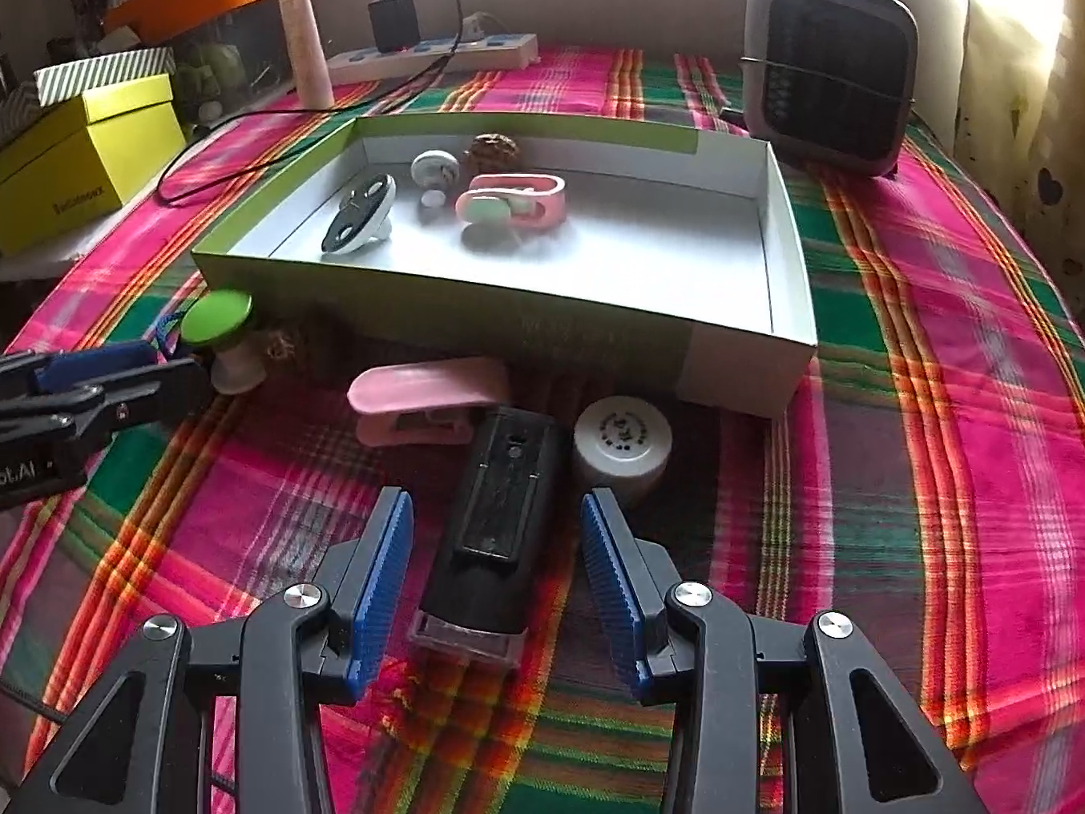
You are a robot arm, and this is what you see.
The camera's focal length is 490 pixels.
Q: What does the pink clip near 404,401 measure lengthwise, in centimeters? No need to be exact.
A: It's about 4 cm long.
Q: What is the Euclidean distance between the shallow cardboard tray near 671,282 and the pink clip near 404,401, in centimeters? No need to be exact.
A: approx 12 cm
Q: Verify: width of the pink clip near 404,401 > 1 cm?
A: Yes.
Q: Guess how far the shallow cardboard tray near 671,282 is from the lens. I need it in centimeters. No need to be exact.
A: I'd say 19 cm.
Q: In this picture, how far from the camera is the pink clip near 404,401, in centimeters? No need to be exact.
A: 14 cm, roughly.
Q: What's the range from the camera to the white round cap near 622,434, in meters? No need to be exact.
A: Roughly 0.13 m.
